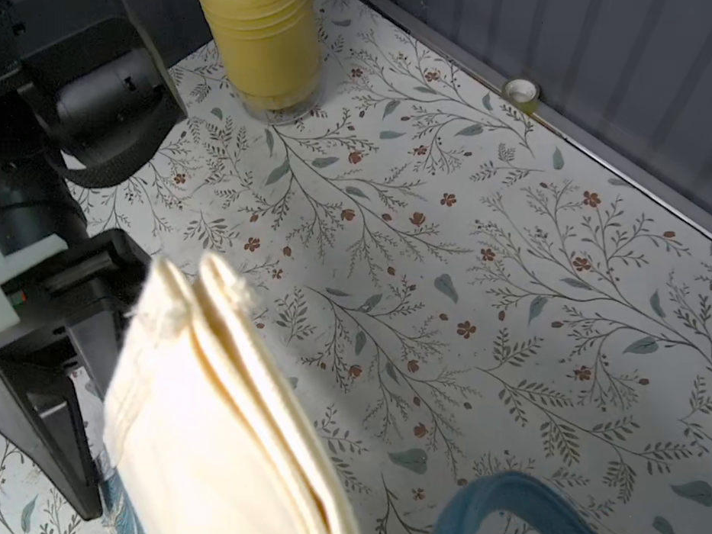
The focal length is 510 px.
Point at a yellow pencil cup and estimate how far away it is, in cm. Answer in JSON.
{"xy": [263, 25], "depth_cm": 48.8}
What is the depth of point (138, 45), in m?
0.23
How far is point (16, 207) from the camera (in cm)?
22.0
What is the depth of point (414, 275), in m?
0.51
